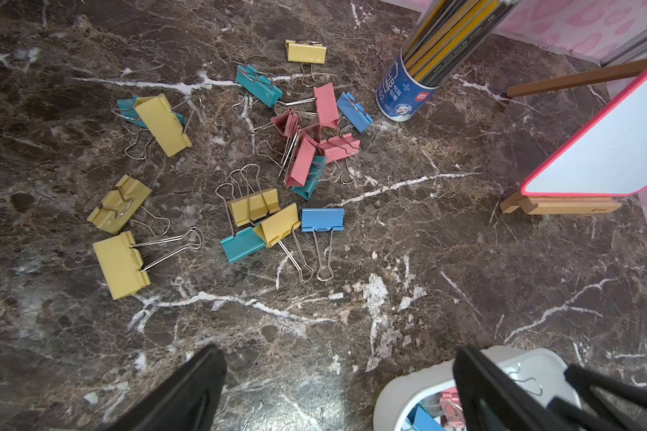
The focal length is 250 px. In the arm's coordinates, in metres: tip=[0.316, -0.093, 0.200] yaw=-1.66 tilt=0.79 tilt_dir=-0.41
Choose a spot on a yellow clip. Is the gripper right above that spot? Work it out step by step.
Yellow clip: at (153, 108)
Spot straight below the gripper: (286, 315)
Offset right in the picture ≈ -0.135 m
Offset up in the picture ≈ 0.176 m
Picture right, in the arm's axes = (cos(yaw), sin(yaw)) = (cos(-1.66), sin(-1.66)) = (-0.089, -0.996)
Picture up, in the arm's axes = (-sin(yaw), cos(yaw)) = (0.996, -0.089)
Move = offset right · picture right + offset up · picture up = -0.135 · (-0.089, -0.996) + 0.176 · (0.996, -0.089) = (0.187, 0.119) m
Target = tip + move = (0.316, -0.093) + (0.187, 0.119) = (0.503, 0.026) m
Distance to move = √(0.187² + 0.119²) = 0.222 m
Lined up (within 0.02 m)? 0.222 ≥ 0.02, so no
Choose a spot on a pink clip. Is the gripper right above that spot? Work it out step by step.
Pink clip: at (326, 104)
Spot straight below the gripper: (286, 315)
Offset right in the picture ≈ 0.036 m
Offset up in the picture ≈ 0.242 m
Picture right, in the arm's axes = (cos(yaw), sin(yaw)) = (cos(-1.66), sin(-1.66)) = (-0.089, -0.996)
Picture up, in the arm's axes = (-sin(yaw), cos(yaw)) = (0.996, -0.089)
Move = offset right · picture right + offset up · picture up = 0.036 · (-0.089, -0.996) + 0.242 · (0.996, -0.089) = (0.238, -0.057) m
Target = tip + move = (0.316, -0.093) + (0.238, -0.057) = (0.554, -0.150) m
Distance to move = √(0.238² + (-0.057)²) = 0.245 m
Lined up (within 0.02 m)? 0.245 ≥ 0.02, so no
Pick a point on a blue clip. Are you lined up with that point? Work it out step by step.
Blue clip: at (353, 110)
Spot straight below the gripper: (286, 315)
Offset right in the picture ≈ 0.073 m
Offset up in the picture ≈ 0.241 m
Picture right, in the arm's axes = (cos(yaw), sin(yaw)) = (cos(-1.66), sin(-1.66)) = (-0.089, -0.996)
Picture up, in the arm's axes = (-sin(yaw), cos(yaw)) = (0.996, -0.089)
Move = offset right · picture right + offset up · picture up = 0.073 · (-0.089, -0.996) + 0.241 · (0.996, -0.089) = (0.234, -0.094) m
Target = tip + move = (0.316, -0.093) + (0.234, -0.094) = (0.550, -0.187) m
Distance to move = √(0.234² + (-0.094)²) = 0.252 m
Lined up (within 0.02 m)? 0.252 ≥ 0.02, so no
